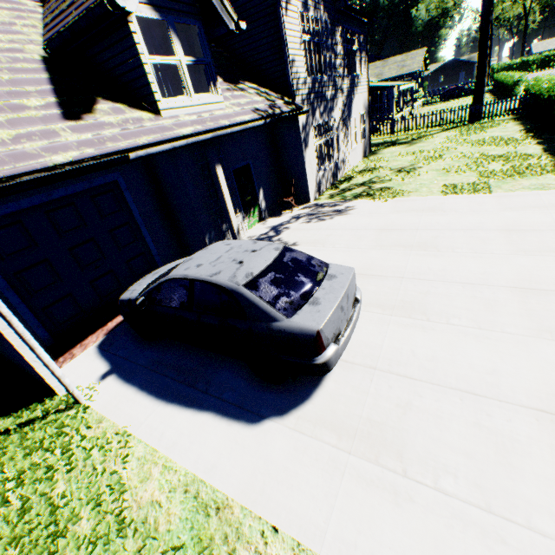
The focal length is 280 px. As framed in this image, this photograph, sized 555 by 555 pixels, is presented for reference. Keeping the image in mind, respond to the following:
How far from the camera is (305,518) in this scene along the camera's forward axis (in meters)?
2.72

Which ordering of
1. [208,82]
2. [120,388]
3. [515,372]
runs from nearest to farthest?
[515,372], [120,388], [208,82]

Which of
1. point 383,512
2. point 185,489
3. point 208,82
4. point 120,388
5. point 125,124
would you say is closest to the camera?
point 383,512

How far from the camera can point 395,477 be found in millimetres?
2855

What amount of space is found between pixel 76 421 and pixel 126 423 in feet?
2.97

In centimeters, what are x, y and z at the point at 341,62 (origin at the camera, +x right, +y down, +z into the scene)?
(298, -1004, 1298)

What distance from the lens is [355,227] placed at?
27.9ft

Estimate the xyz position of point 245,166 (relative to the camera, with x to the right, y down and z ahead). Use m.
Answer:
(-1.12, -3.92, 9.84)

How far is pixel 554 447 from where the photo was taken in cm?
280

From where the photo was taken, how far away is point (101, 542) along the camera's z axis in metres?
2.91

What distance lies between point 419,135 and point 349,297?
21.5 m

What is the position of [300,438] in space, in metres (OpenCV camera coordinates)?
(0.28, 1.97, 3.39)

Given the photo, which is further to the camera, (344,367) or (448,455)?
(344,367)

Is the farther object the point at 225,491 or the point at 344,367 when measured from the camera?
the point at 344,367

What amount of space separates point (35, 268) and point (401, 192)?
11.2 m

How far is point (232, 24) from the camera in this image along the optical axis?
21.2 feet

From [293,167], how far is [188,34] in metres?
5.61

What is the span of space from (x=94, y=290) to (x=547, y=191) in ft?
41.8

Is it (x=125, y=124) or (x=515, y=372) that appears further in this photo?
(x=125, y=124)

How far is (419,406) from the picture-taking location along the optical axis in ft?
11.3

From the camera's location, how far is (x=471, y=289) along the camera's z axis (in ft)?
16.6

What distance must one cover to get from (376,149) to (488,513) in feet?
68.1

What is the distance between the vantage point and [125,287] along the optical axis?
7789mm
